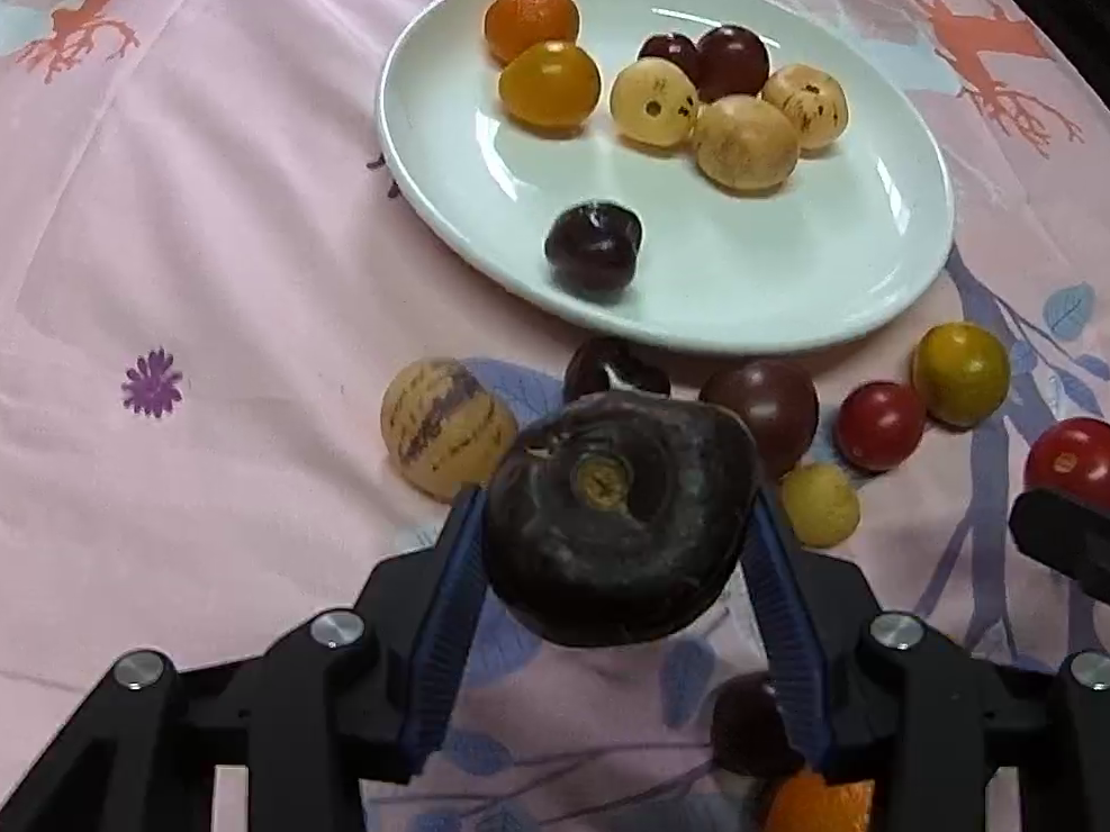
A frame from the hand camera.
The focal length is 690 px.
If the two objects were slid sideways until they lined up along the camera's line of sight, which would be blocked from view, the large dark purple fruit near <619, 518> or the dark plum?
the dark plum
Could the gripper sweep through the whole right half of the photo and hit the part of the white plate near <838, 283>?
yes
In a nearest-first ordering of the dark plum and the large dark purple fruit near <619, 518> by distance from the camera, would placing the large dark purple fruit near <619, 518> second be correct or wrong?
wrong
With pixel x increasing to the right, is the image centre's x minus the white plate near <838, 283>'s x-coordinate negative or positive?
negative
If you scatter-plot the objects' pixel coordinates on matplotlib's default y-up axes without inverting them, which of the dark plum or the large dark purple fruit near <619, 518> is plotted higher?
the dark plum
